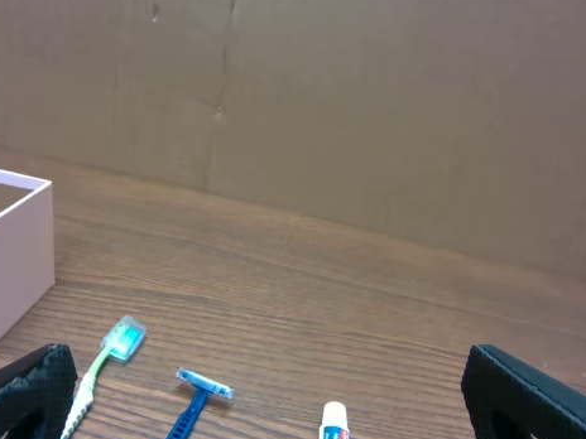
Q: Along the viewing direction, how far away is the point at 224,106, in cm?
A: 57.6 centimetres.
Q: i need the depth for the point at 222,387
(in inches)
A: Approximately 11.6 inches.
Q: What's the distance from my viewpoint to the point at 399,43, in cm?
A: Estimated at 53.9 centimetres.
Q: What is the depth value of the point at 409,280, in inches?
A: I'd say 21.0 inches.
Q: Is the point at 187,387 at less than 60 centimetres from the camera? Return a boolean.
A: true
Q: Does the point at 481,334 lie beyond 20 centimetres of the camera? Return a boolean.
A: true
